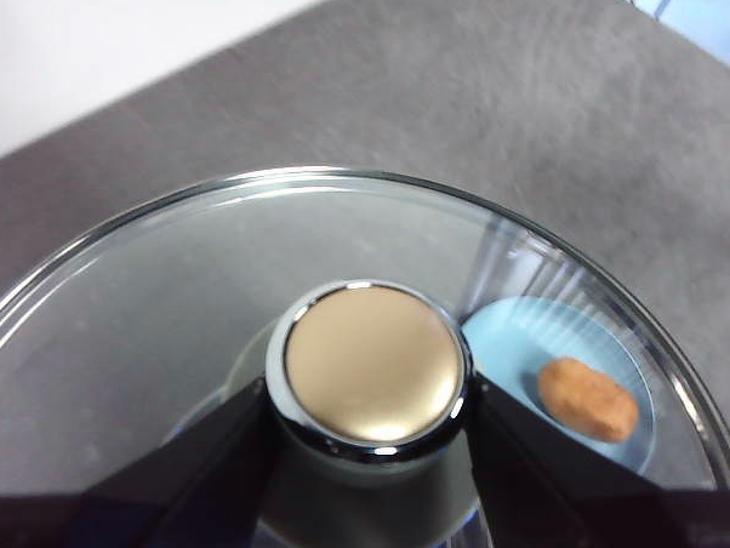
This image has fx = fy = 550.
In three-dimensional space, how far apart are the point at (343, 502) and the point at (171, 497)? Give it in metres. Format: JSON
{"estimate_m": 0.042}

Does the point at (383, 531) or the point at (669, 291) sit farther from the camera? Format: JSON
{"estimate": "point at (669, 291)"}

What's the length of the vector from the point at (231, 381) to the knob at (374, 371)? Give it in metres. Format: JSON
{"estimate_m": 0.050}

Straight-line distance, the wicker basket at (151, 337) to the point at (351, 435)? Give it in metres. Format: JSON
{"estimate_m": null}

